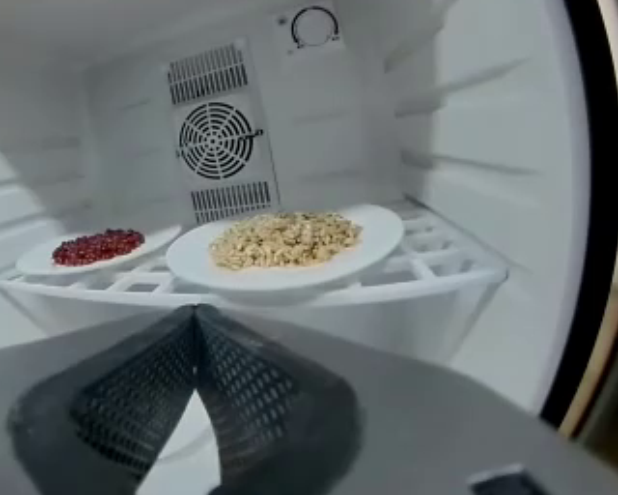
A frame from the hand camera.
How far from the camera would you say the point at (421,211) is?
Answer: 0.230 metres
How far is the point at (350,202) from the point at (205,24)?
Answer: 0.238 metres
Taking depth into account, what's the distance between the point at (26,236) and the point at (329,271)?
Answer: 0.274 metres
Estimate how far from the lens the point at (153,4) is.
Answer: 0.171 metres
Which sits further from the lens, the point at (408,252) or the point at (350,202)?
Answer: the point at (350,202)
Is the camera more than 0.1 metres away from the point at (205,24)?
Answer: yes
